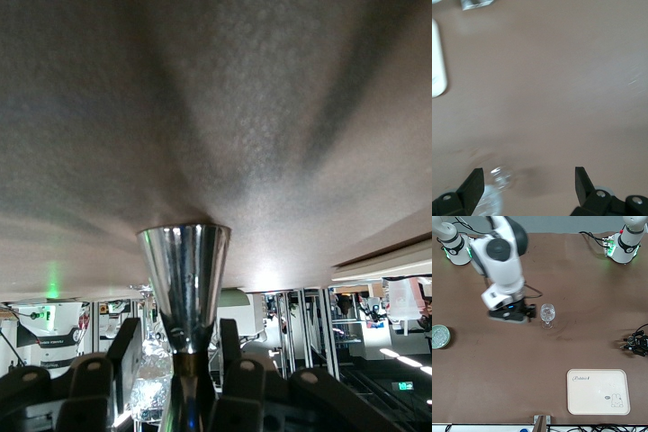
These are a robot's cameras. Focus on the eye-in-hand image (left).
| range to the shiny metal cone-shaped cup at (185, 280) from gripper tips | 5.0 cm |
